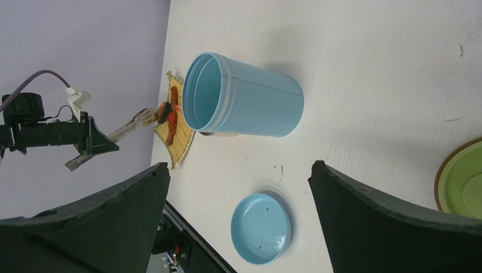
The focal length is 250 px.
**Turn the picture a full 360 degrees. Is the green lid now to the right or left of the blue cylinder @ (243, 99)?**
Right.

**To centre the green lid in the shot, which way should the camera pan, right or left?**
Right.

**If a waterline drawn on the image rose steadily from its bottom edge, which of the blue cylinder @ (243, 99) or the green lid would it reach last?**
The blue cylinder.

